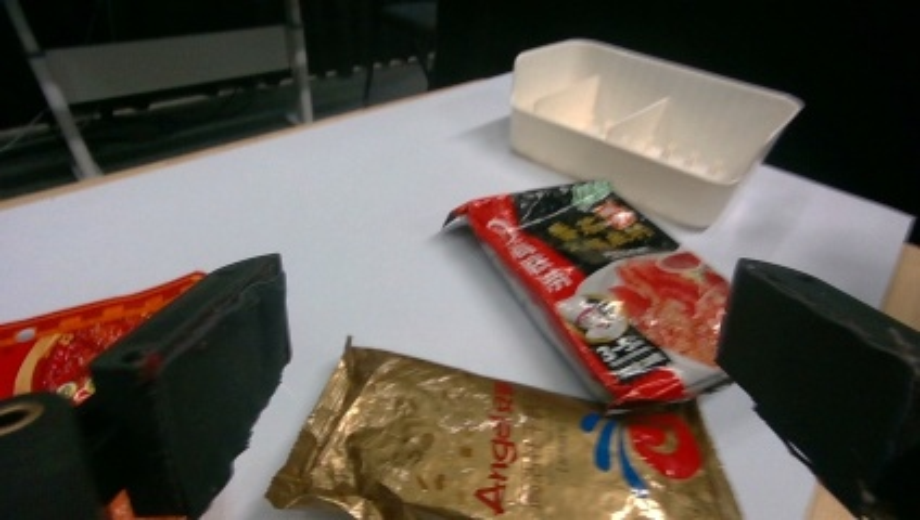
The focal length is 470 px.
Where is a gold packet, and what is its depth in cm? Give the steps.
Location: (489, 456)
Edge pixels: (308, 424), (732, 493)
Apparent span = √((732 − 308)² + (493 − 424)²) = 430 px
Real span ≈ 18.9 cm
Depth = focal length × real span / apparent span = 470 × 18.9 / 430 = 20.7 cm
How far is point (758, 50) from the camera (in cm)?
74.5
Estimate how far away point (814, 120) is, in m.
0.67
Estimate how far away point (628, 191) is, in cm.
42.3
